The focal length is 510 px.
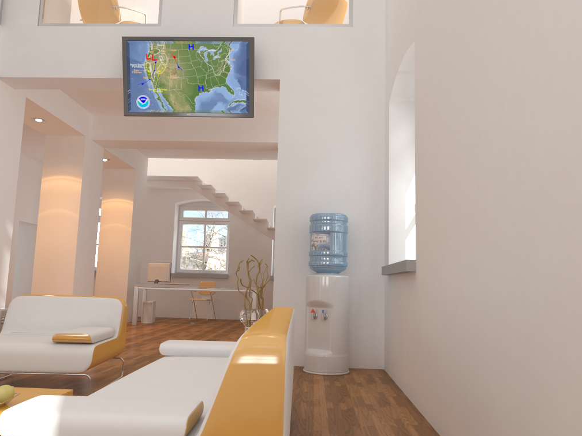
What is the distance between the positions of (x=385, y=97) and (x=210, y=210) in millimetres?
7486

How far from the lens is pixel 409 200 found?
16.3 ft

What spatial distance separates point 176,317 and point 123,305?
7635mm

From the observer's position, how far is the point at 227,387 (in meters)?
1.40

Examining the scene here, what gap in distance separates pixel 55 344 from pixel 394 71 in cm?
366

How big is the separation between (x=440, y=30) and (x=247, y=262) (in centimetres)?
313

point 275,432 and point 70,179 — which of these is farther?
point 70,179

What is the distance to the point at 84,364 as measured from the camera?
3.46 metres

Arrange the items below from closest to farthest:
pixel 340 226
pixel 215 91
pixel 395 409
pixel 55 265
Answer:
pixel 395 409 → pixel 340 226 → pixel 215 91 → pixel 55 265

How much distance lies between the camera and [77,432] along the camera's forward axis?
1.41 metres

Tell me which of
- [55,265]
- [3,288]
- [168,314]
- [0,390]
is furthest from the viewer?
[168,314]

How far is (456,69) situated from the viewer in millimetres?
2635

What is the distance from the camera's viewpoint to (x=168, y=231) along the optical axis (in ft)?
38.9

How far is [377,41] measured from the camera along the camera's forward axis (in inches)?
217

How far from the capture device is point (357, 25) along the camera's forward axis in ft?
18.2

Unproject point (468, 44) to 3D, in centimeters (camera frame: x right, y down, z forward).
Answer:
(84, -83, 243)

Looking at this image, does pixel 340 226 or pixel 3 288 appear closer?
pixel 340 226

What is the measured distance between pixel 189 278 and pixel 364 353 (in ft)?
23.9

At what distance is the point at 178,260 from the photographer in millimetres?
12074

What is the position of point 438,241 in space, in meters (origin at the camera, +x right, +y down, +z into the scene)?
(0.85, 0.14, 2.94)

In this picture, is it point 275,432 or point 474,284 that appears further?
point 474,284

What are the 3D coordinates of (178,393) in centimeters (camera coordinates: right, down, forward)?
(-44, 68, 200)

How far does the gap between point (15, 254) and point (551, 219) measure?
11203mm
